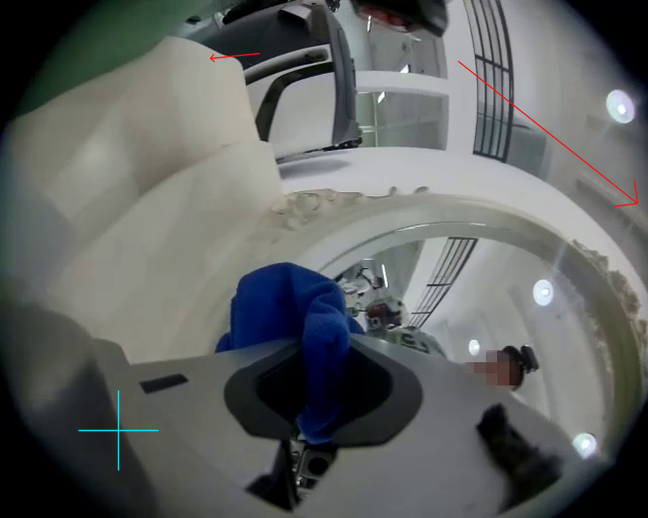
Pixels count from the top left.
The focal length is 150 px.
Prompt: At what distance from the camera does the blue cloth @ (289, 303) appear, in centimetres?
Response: Somewhere near 11.1 centimetres.

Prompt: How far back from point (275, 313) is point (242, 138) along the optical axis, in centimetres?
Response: It's 18.1 centimetres farther away.

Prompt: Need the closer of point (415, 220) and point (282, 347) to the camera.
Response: The closer one is point (282, 347).

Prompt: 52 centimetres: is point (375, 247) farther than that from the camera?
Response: nope

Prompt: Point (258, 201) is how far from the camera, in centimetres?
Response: Somewhere near 27.1 centimetres.

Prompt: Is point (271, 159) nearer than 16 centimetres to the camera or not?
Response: nope

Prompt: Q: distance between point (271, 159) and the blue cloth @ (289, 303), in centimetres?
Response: That's roughly 34.7 centimetres.

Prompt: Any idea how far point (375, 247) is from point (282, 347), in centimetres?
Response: Around 17.6 centimetres, point to point.

